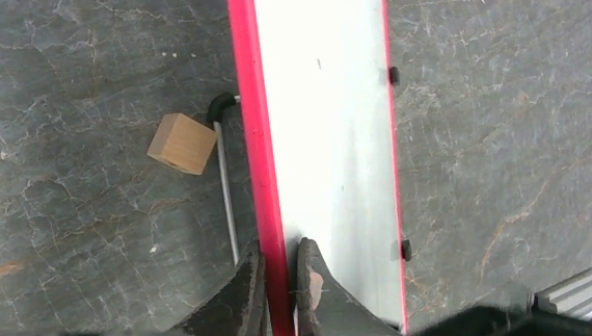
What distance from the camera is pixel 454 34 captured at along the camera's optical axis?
1.564 ft

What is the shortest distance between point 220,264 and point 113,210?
0.09 metres

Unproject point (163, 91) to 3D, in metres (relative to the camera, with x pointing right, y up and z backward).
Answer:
(-0.089, 0.051, -0.302)

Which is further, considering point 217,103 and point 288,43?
point 217,103

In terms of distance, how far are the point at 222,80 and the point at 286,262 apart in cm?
23.0

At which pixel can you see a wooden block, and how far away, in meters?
(183, 144), 0.281 meters

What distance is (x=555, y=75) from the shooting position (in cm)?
60.5

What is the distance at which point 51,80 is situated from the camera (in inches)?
10.33

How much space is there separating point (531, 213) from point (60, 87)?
56.6cm

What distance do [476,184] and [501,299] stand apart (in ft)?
0.54

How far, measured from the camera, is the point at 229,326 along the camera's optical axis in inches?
3.13

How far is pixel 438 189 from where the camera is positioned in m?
0.48

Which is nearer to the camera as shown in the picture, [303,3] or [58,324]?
[303,3]

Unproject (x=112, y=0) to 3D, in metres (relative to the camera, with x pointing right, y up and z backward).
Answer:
(-0.114, 0.103, -0.281)

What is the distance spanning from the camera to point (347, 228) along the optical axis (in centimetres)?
19.1

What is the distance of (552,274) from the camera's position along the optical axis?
638mm

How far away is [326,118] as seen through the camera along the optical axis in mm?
173

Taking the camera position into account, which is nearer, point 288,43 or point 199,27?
point 288,43
